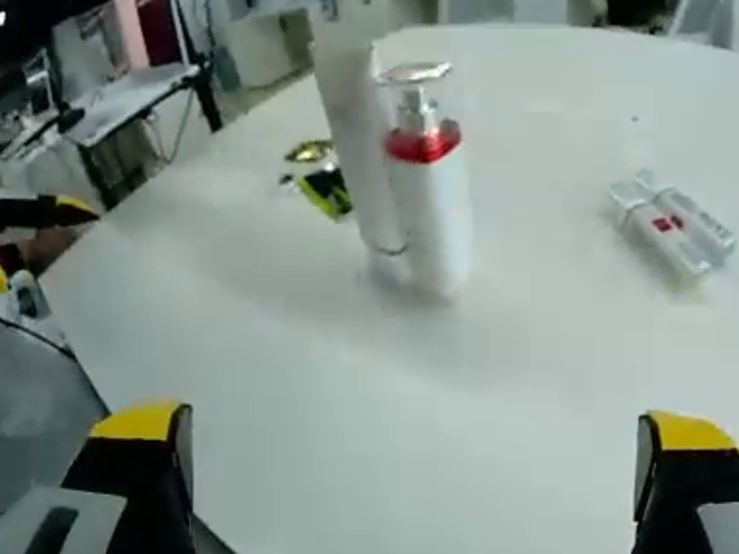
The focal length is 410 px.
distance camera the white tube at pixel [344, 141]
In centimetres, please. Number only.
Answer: 25.4
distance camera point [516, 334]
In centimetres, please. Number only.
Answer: 26.3
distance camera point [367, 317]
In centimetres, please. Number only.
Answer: 30.9
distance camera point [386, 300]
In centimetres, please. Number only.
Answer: 31.6
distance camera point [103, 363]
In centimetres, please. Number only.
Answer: 33.4
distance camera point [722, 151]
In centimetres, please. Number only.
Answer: 33.5
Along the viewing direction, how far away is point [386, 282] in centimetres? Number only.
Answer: 32.8
